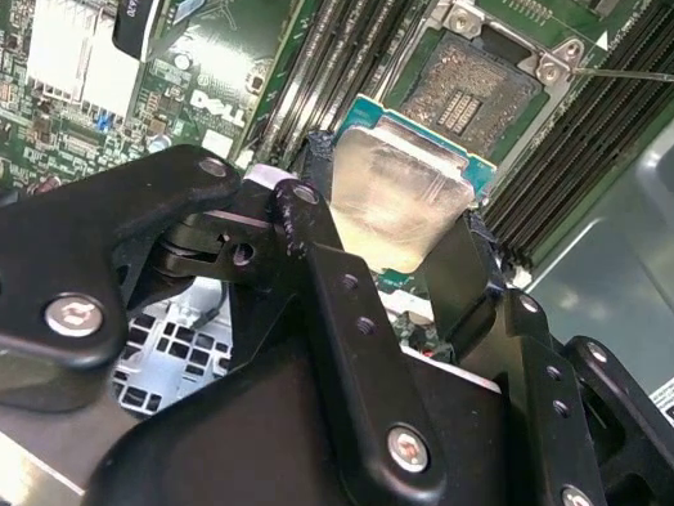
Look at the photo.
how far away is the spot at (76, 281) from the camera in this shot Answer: about 0.066 m
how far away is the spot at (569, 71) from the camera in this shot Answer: about 0.214 m
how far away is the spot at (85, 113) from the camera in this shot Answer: about 0.241 m
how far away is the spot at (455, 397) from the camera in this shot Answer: about 0.085 m
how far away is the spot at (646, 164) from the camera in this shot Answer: about 0.238 m
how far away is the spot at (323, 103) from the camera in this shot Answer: about 0.231 m
